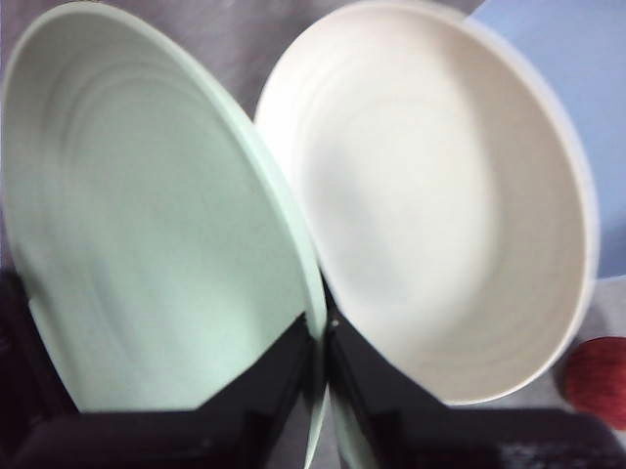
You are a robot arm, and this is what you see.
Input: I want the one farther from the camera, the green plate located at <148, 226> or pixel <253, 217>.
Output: Measured from the camera, the farther of the green plate located at <148, 226> and pixel <253, 217> is the green plate located at <148, 226>.
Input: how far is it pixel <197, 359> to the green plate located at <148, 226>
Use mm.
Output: distance from pixel <197, 359> to the green plate located at <148, 226> is roughly 59mm
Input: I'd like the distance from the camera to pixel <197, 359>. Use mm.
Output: From the lens, pixel <197, 359> is about 187mm away.
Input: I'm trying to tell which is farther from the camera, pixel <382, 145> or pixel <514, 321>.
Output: In this photo, of pixel <382, 145> and pixel <514, 321>, the more distant one is pixel <382, 145>.
